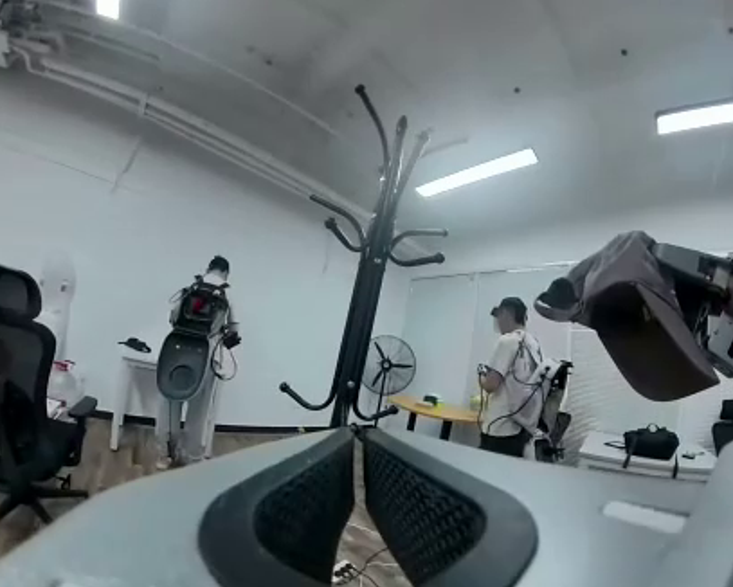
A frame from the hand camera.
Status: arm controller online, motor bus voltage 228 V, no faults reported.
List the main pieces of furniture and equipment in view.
Coat stand, office chair, tables, fan
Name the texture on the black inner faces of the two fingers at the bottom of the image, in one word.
Textured
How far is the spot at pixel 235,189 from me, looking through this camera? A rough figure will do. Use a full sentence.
In camera coordinates, the spot at pixel 235,189 has a depth of 2.8 m.
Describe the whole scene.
A dark coat stand with curved hooks rises in the middle of a white-walled room, while a gripper on the right holds a dark cap. Two people wearing caps and gear on their backs stand further back. A fan, tables and an office chair are also around the room.
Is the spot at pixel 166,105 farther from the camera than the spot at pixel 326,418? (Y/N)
N
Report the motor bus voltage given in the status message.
228 V
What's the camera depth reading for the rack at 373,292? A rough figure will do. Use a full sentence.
From the lens, the rack at 373,292 is about 0.6 m away.
